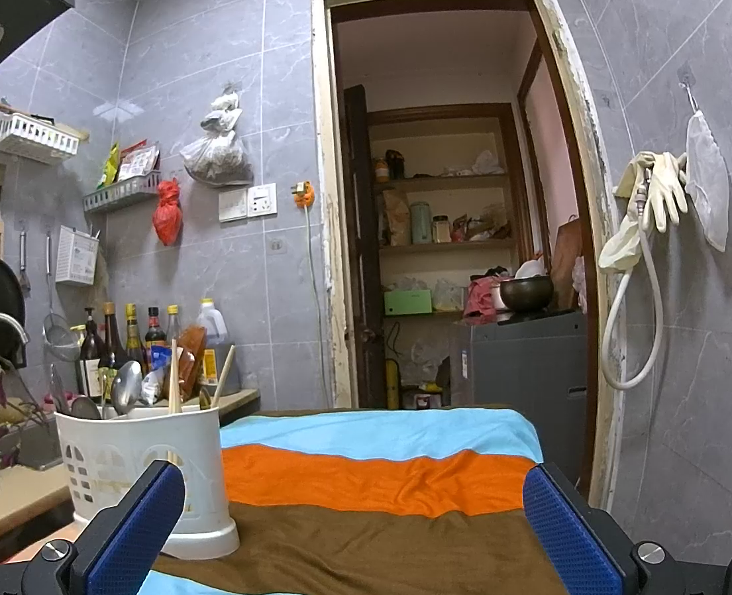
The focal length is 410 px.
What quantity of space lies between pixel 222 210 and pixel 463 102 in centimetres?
175.6

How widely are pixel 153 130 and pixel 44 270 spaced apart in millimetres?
564

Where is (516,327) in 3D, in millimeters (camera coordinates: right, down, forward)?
(505, 92, 1302)

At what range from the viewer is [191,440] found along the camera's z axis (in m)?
0.290

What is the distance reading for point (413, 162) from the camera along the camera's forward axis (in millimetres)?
2364

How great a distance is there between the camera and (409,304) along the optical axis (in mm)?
2183

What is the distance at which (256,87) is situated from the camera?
1.073 metres

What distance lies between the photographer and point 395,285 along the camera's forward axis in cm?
234.6

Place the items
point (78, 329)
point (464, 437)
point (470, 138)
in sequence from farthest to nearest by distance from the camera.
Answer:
point (470, 138) → point (78, 329) → point (464, 437)

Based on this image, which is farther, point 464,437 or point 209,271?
point 209,271

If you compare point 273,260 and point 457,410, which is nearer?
point 457,410

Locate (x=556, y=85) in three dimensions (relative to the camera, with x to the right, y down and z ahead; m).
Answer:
(0.587, -0.669, 1.039)

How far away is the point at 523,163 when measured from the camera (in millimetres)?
2105

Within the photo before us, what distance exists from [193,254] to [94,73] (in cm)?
81.4

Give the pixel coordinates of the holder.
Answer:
(148, 474)

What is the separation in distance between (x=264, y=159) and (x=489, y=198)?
160.9cm

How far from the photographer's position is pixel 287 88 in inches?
41.71

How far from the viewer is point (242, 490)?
417 millimetres
